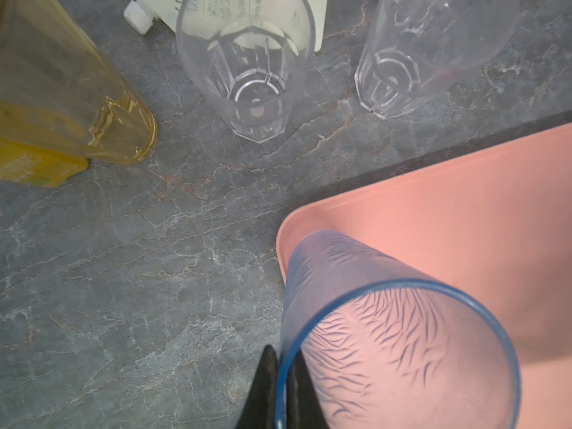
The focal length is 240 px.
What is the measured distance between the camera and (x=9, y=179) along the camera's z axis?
0.599 feet

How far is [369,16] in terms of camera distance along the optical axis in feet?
0.794

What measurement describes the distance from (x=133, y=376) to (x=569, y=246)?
430mm

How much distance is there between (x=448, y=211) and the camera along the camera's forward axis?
0.232 metres

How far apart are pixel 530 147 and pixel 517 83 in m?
0.061

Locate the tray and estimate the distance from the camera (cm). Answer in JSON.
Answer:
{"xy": [499, 204], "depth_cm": 23.3}

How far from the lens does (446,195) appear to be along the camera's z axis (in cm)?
23.2

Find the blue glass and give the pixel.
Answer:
[387, 334]

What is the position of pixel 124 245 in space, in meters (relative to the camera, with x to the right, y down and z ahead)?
(-0.153, 0.027, 0.226)

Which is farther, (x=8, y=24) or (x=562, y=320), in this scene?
(x=562, y=320)

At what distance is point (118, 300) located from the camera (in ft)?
0.733

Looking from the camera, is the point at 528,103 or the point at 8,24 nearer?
the point at 8,24

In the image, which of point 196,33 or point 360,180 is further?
point 360,180

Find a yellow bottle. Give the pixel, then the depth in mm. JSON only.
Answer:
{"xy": [9, 167], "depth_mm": 173}

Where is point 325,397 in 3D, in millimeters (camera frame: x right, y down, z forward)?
(19, 82, 115)

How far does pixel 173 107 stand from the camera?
23.3 centimetres

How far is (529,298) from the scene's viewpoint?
231mm

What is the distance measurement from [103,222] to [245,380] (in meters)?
0.194

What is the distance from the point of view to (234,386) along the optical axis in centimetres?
22.3

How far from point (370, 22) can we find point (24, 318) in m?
0.424
